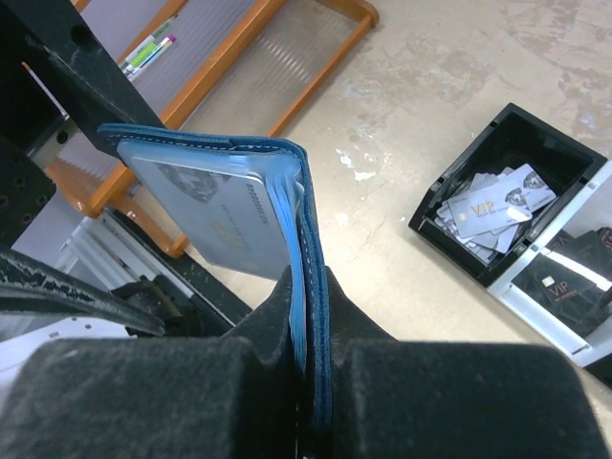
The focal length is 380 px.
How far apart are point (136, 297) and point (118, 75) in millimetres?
356

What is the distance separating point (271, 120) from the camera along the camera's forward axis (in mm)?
609

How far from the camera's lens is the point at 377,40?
59.4 centimetres

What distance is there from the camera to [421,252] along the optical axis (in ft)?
1.624

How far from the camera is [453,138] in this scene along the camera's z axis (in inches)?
20.52

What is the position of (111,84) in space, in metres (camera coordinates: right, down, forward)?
(-0.072, -0.053, 0.132)

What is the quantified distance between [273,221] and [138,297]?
0.362 metres

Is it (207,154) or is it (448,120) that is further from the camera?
(448,120)

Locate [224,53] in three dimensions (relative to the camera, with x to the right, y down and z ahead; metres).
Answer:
(-0.110, -0.227, 0.466)

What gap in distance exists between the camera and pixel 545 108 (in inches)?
19.54

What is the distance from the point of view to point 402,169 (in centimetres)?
53.1

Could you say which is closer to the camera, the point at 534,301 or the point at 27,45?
the point at 27,45

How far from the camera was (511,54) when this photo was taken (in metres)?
0.528

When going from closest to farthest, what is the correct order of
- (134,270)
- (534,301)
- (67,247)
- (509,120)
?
(534,301), (509,120), (134,270), (67,247)

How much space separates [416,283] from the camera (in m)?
0.487

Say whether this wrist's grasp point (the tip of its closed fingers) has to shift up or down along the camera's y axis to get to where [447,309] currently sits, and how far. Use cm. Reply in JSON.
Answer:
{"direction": "down", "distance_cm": 7.8}

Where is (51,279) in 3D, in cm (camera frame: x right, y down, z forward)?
(-8.5, 1.5, 12.0)

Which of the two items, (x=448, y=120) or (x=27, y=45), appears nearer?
(x=27, y=45)

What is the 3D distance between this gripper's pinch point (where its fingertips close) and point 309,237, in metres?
0.053

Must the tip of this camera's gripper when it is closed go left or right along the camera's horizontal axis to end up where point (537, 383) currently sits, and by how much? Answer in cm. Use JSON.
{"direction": "right", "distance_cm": 2.0}

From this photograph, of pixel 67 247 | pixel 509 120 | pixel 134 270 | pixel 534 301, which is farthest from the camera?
pixel 67 247

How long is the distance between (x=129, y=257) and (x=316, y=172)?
0.340 meters

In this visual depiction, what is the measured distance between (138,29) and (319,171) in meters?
0.320

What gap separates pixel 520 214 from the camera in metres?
0.449

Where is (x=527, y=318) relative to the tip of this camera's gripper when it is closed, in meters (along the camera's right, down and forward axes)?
(0.241, 0.078, 0.266)

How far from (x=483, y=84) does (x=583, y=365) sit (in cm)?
38.0

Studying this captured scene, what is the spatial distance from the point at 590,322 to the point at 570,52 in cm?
36.3
